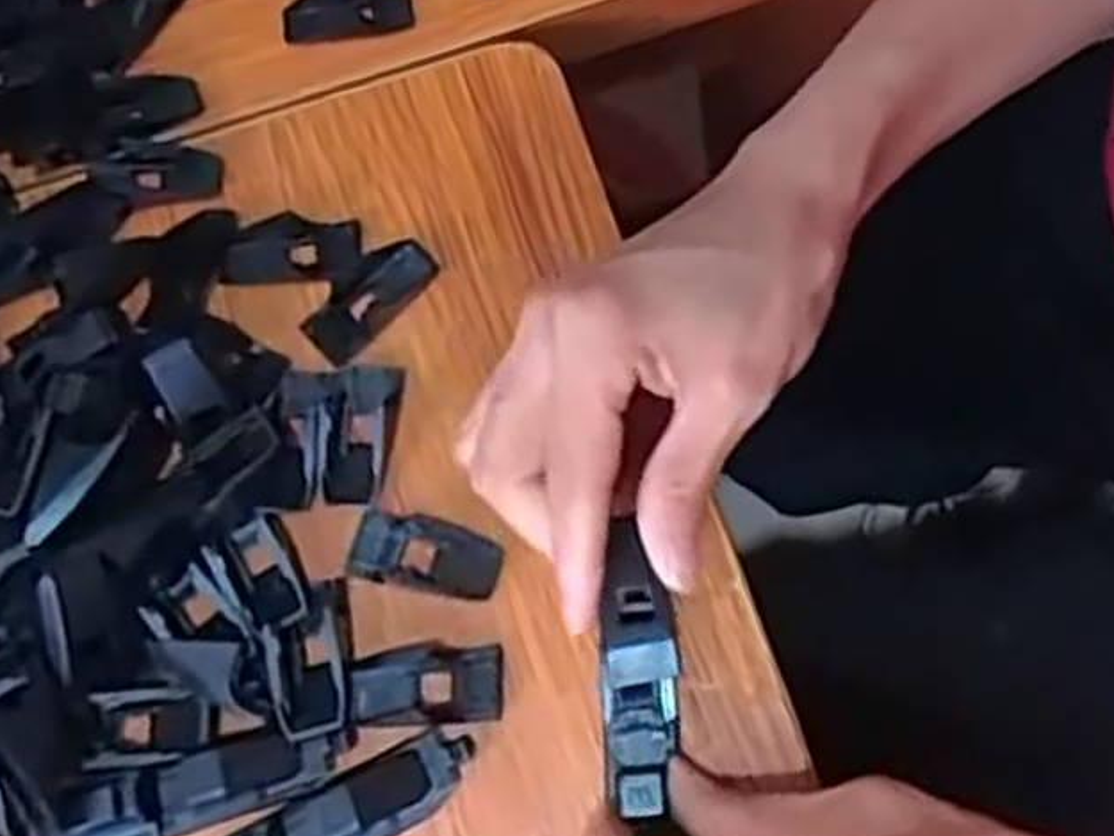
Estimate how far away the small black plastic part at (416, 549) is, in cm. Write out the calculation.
Endpoints: (353, 539), (502, 570)
Physical span ≈ 4.2 cm
Span in the image = √((502 − 353)² + (570 − 539)²) = 152 px
Focal length ≈ 1280 px
Distance from the camera = focal length × physical span / span in the image = 1280 × 4.2 / 152 = 35.4 cm
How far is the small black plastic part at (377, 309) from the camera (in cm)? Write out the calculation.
Endpoints: (317, 351), (422, 246)
Physical span ≈ 4.4 cm
Span in the image = √((422 − 317)² + (351 − 246)²) = 148 px
Distance from the camera = focal length × physical span / span in the image = 1280 × 4.4 / 148 = 38.1 cm
